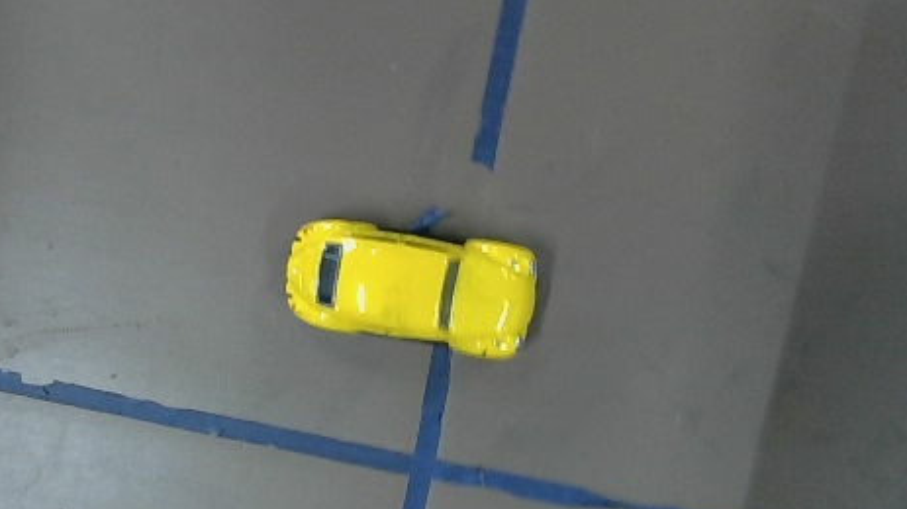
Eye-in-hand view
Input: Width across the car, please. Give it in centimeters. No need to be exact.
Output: Roughly 4 cm.
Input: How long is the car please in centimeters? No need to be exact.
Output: Roughly 11 cm.
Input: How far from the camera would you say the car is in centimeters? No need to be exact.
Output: Roughly 37 cm.
